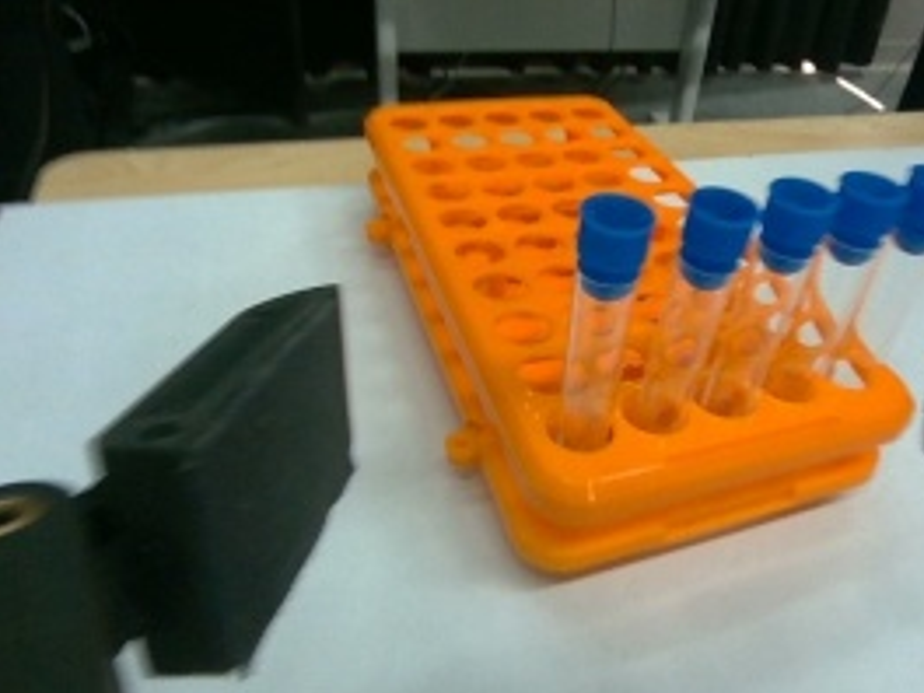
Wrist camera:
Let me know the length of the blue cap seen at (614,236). 2.3 cm
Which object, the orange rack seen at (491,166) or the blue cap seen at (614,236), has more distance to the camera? the orange rack
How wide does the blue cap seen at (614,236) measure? 1.4 cm
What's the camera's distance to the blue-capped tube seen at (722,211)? 16.8 cm
